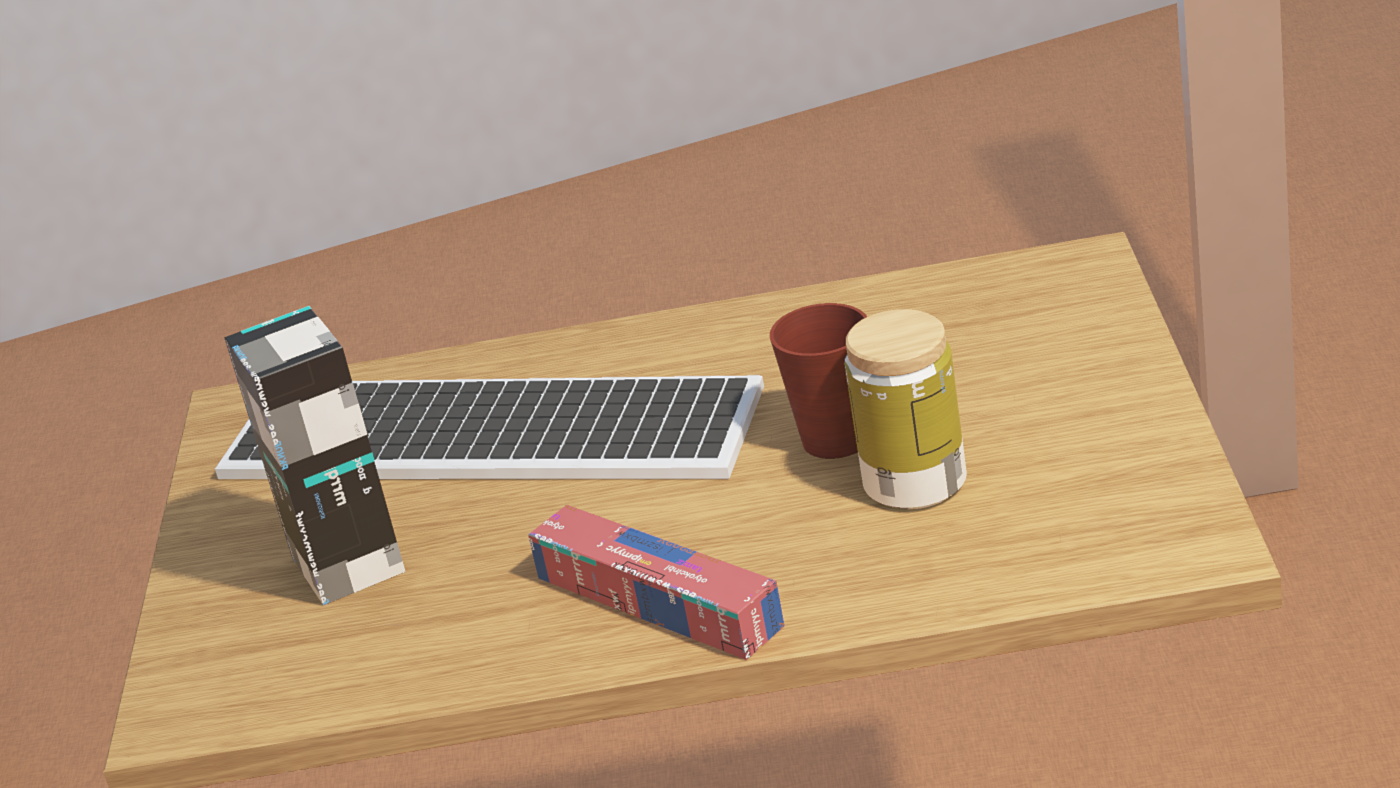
[request] What's the z-distance of point (414, 339) from the camera? Measure in cm.
[reply] 409
[request] If you measured straight from the box at (316, 453) to the keyboard at (544, 428) with a ruler, what would you get? Measure in cm.
[reply] 24
[request] Identify whichever of the cup at (818, 375) and point (319, 11) lies farther from the camera.
[reply] point (319, 11)
[request] What's the z-distance of the box at (316, 453) from the camera? Measure in cm.
[reply] 175
[request] does the keyboard at (544, 428) sit closer to the lens than point (14, 551) does
Yes or no?
[reply] Yes.
